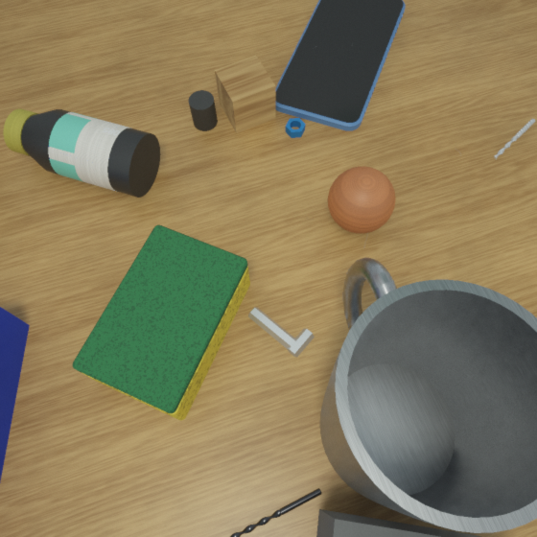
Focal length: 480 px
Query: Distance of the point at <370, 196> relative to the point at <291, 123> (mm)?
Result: 103 millimetres
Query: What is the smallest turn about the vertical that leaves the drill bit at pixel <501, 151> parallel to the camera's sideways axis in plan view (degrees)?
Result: 44°
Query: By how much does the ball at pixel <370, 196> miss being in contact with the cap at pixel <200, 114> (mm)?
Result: 106 millimetres
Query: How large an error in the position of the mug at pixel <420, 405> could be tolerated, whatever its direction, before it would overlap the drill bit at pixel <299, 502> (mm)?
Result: 12 millimetres
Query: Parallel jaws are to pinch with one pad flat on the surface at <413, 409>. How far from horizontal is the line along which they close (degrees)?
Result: 90°
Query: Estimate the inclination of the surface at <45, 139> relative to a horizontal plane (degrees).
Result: 33°
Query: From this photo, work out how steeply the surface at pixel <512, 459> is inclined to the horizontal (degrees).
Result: 88°
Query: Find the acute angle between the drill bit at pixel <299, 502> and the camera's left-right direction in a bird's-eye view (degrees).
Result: 25°
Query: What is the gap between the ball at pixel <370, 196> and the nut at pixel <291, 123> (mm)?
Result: 57 millimetres
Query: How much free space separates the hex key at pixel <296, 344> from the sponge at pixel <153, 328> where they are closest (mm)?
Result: 8 millimetres
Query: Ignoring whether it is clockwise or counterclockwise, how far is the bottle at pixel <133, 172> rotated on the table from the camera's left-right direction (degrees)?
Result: 19°
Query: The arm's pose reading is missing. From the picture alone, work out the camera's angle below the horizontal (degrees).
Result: 66°
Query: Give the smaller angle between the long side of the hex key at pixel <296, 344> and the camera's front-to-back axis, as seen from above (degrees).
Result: 47°
